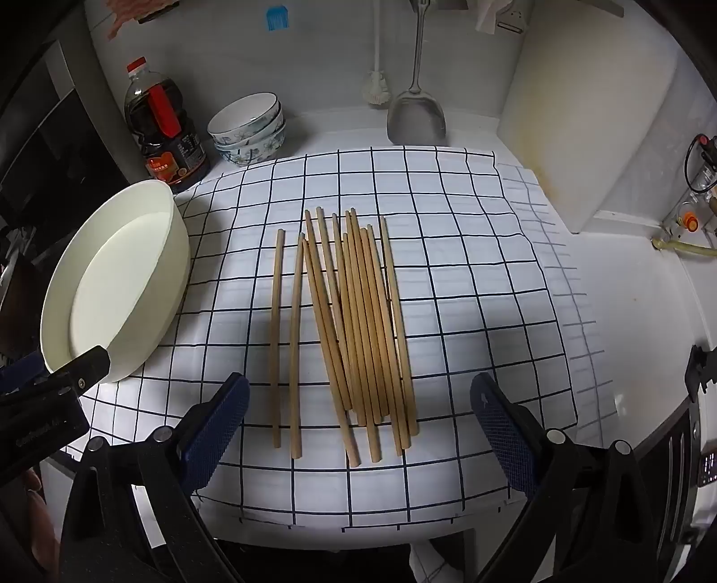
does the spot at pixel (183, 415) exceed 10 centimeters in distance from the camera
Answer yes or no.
Yes.
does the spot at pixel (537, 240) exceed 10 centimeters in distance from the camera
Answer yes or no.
Yes.
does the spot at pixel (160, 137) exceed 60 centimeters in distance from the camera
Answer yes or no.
No.
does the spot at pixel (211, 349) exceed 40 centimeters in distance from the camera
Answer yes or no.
No.
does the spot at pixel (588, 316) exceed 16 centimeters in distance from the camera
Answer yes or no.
Yes.
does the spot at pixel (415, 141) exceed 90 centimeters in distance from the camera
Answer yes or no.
No.
